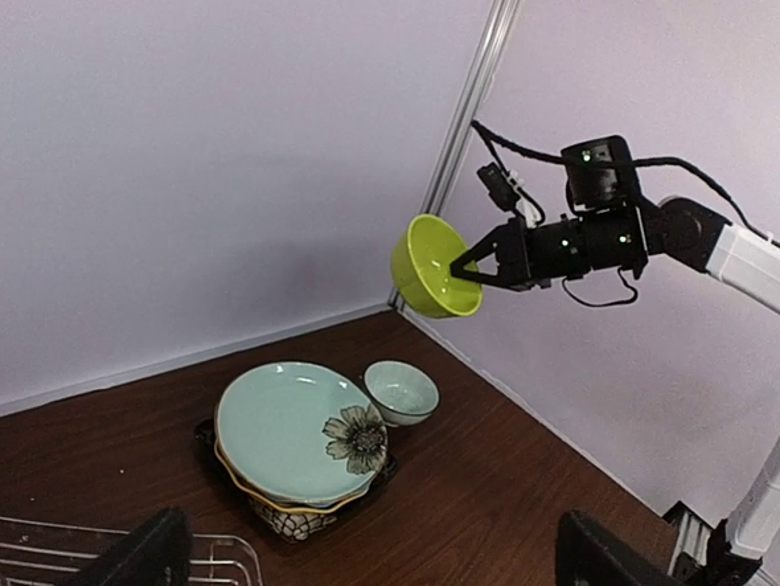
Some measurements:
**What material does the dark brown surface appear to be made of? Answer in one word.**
Wood

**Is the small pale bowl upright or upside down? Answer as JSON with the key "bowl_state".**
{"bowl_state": "upright"}

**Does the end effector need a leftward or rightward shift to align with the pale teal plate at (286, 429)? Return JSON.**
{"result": "left"}

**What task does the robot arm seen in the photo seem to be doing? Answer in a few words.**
moving a yellow-green bowl

